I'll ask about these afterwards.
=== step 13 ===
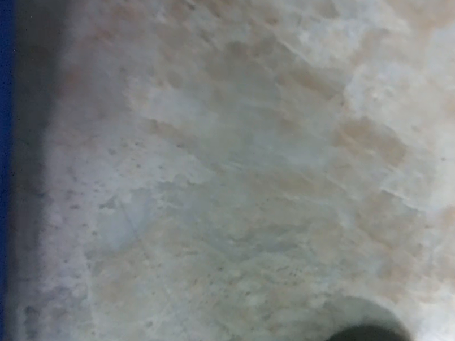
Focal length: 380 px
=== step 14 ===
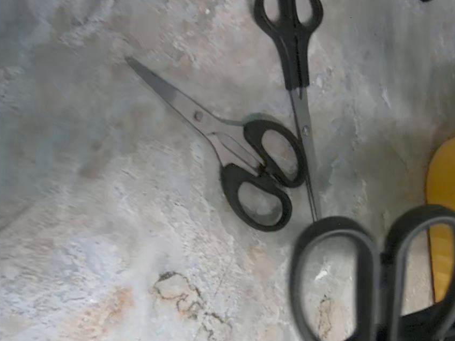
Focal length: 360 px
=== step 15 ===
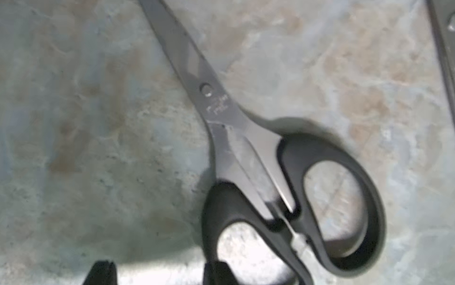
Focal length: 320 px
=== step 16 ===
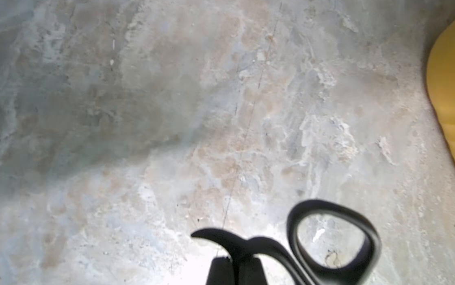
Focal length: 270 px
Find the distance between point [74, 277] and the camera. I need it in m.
~0.150 metres
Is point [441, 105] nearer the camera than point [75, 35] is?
No
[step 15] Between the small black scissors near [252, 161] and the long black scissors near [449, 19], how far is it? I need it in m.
~0.076 metres
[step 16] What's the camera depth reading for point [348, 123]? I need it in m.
~0.195 metres
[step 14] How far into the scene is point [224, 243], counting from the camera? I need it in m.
~0.200 metres
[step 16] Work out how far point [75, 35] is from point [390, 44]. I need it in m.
~0.212 metres
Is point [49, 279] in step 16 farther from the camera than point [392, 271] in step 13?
Yes
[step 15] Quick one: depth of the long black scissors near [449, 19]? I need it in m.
~0.116 metres
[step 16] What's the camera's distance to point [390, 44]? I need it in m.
~0.200 metres
